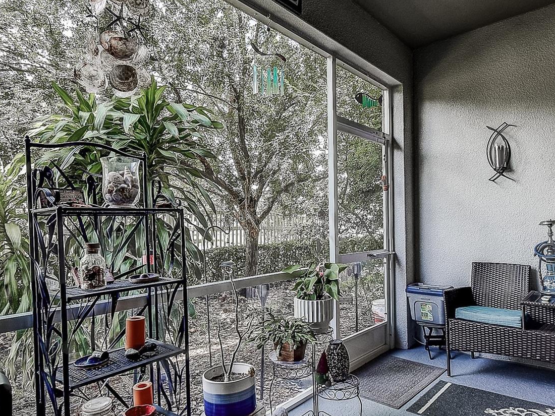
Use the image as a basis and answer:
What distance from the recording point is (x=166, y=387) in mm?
1945

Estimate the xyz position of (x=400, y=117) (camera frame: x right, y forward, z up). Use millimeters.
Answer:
(1238, 3871, 900)

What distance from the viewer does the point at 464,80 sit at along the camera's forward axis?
372 cm

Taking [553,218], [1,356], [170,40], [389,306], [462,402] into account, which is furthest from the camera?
[389,306]

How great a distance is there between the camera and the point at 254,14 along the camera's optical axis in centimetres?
252

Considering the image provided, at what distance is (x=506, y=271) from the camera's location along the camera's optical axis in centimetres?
332

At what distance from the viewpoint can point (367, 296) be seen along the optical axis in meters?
3.57

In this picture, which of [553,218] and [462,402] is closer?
[462,402]

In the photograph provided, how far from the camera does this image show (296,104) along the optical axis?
9.68 ft

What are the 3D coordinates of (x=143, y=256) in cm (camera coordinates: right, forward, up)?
(-56, 165, -21)

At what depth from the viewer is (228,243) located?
7.69 ft

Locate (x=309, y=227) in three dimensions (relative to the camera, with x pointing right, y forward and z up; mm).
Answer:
(250, 3005, -158)

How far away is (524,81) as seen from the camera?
133 inches

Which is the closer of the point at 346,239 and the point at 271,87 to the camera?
the point at 271,87

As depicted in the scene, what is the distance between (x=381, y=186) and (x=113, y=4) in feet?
9.42

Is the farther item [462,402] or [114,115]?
[462,402]

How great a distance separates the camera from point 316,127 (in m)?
3.12

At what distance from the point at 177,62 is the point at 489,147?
111 inches

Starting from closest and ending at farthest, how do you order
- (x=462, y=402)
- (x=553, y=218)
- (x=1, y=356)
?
1. (x=1, y=356)
2. (x=462, y=402)
3. (x=553, y=218)

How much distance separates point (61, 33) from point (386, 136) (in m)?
2.90

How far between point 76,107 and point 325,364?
183 centimetres

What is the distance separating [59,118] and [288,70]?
1.76m

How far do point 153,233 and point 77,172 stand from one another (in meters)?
0.38
